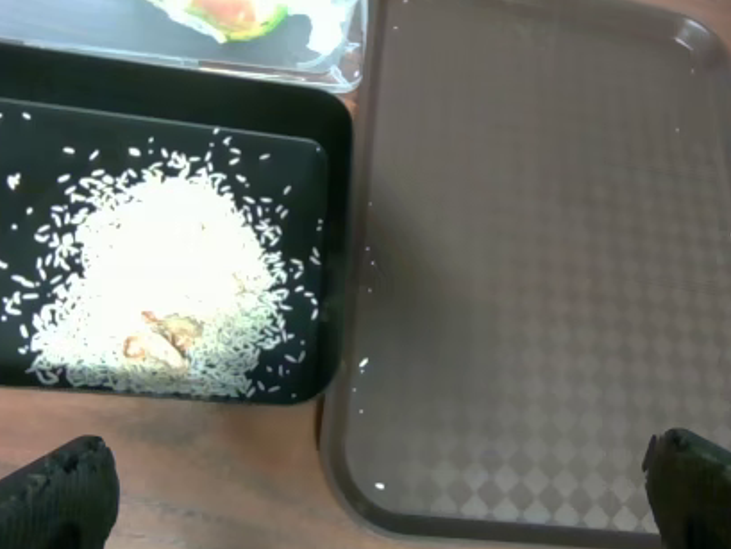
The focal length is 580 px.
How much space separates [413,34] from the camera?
0.422 metres

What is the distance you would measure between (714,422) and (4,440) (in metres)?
0.400

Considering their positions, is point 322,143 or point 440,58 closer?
point 322,143

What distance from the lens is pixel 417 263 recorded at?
0.358 m

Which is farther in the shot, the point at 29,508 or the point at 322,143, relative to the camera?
the point at 322,143

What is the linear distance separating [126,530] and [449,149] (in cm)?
29.2

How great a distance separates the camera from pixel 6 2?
1.183ft

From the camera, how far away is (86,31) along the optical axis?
0.367 metres

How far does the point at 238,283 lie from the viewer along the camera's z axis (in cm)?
33.3

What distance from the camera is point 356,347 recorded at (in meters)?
0.333

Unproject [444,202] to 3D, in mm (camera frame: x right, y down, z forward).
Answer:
(51, -47, 377)

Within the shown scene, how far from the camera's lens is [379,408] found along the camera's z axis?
12.72 inches

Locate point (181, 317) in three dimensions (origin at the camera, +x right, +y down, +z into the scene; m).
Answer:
(-0.100, 0.023, 0.319)

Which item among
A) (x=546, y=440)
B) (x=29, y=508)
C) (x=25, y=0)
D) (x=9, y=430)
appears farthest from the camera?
(x=25, y=0)

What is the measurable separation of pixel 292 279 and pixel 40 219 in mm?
145

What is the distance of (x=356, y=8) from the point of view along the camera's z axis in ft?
1.334

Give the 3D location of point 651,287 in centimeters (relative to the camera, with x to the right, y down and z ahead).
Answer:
(19.1, 0.8, 38.2)

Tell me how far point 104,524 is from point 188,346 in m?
0.228

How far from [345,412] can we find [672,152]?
31.2cm

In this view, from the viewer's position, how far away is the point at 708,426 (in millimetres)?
354

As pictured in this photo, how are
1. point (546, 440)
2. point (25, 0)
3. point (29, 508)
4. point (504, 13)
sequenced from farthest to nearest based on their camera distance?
point (504, 13)
point (25, 0)
point (546, 440)
point (29, 508)

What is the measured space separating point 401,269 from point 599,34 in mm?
272

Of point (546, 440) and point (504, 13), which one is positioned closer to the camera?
point (546, 440)
